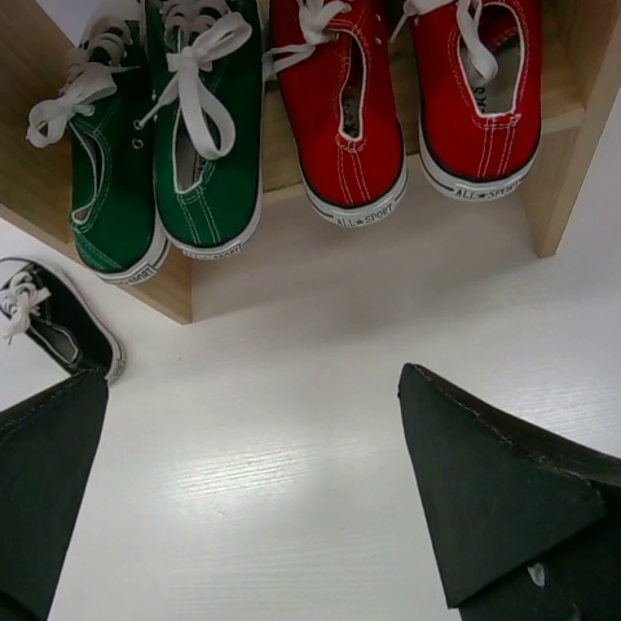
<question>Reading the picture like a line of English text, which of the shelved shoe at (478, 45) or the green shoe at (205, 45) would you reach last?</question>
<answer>the shelved shoe</answer>
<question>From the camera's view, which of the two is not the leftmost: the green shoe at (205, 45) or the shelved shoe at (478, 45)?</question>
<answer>the shelved shoe</answer>
